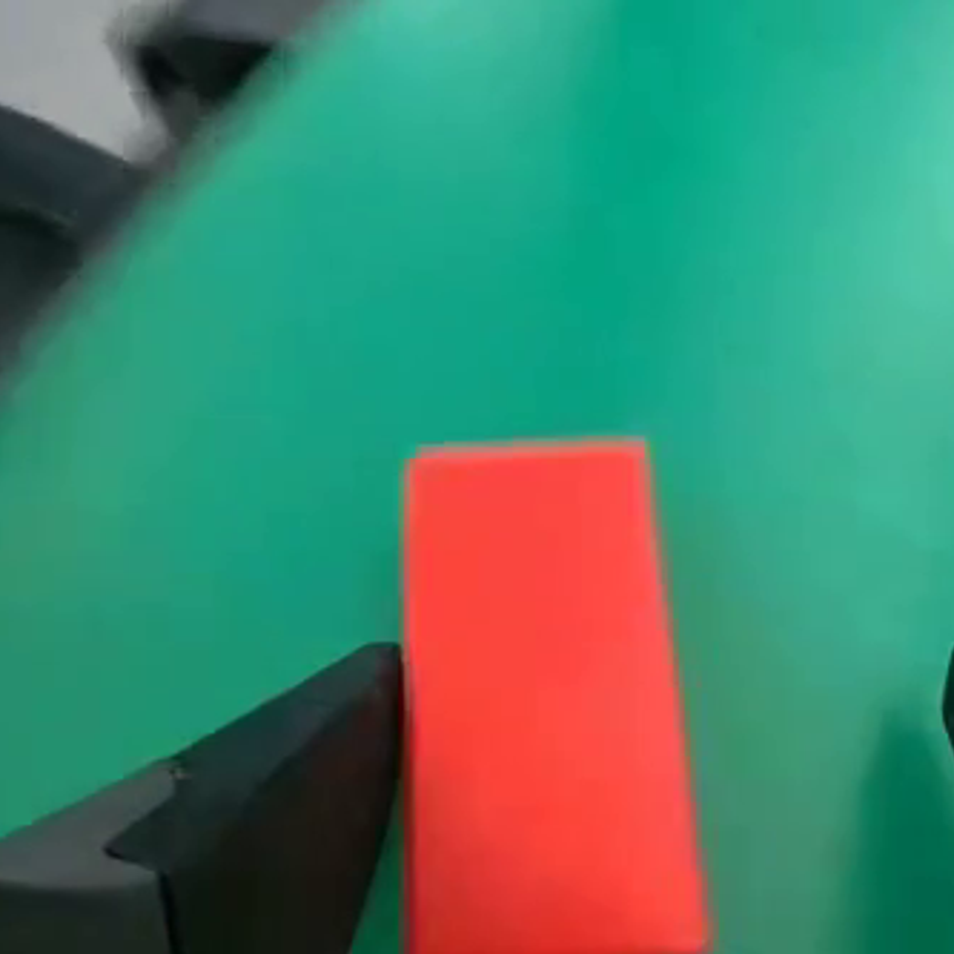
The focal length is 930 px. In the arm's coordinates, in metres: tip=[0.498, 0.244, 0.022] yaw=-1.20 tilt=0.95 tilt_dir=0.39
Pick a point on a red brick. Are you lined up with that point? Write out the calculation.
Red brick: at (537, 703)
Spot straight below the gripper: (679, 677)
Error right in the image ≈ -0.016 m
Error up in the image ≈ -0.008 m
Image right, in the arm's axes = (cos(yaw), sin(yaw)) = (cos(-1.20), sin(-1.20)) = (0.362, -0.932)
Image up, in the arm's axes = (-sin(yaw), cos(yaw)) = (0.932, 0.362)
Move = error right × image right + error up × image up = -0.016 × (0.362, -0.932) + (-0.008) × (0.932, 0.362) = (-0.013, 0.012) m
New position = tip + move = (0.498, 0.244) + (-0.013, 0.012) = (0.485, 0.256) m
Length of the move = √((-0.013)² + 0.012²) = 0.018 m
Lined up (within 0.02 m)? 0.018 < 0.02, so yes
